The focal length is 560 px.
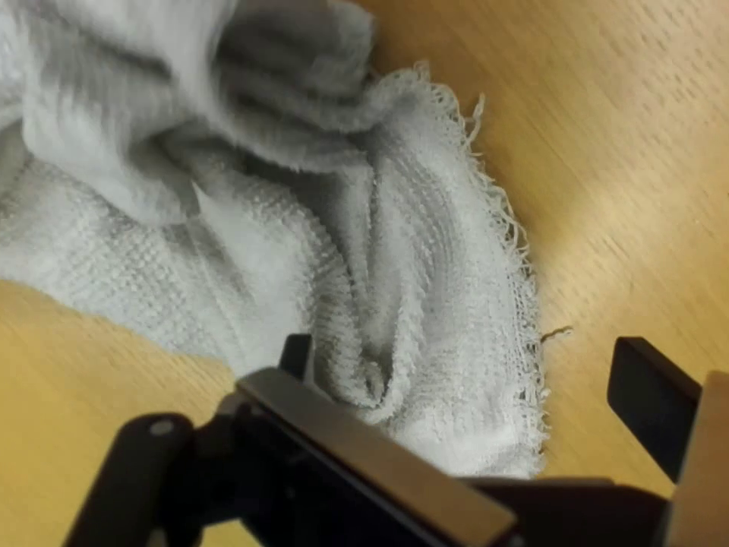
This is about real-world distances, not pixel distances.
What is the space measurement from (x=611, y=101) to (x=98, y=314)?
0.243 meters

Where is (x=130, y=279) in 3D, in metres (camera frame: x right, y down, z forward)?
(-0.107, 0.003, 0.254)

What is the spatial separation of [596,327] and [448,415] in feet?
0.256

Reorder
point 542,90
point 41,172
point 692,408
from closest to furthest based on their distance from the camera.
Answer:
point 692,408
point 542,90
point 41,172

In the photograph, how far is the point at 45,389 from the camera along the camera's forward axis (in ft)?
0.991

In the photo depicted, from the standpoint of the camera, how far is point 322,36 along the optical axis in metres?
0.220

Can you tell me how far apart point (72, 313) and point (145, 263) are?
0.067 m

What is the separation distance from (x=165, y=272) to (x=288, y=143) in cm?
8.2

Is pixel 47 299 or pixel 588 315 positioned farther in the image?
pixel 47 299

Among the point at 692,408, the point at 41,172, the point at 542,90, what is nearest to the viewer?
the point at 692,408

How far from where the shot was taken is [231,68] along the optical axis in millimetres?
220

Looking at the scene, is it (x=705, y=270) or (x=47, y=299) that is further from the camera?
(x=47, y=299)

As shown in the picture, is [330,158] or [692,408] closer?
[692,408]

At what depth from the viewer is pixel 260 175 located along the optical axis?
243mm

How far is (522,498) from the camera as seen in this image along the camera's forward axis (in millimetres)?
90

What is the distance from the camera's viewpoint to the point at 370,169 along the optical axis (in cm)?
23.9

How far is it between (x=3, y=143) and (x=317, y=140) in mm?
150

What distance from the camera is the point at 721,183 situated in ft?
0.725

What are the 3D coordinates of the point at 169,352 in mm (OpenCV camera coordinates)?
(-99, 41, 283)

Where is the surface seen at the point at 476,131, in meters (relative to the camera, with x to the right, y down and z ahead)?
(0.046, -0.058, 0.229)

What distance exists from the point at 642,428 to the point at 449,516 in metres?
0.093

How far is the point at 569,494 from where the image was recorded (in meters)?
0.093

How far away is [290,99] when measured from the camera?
0.225 m
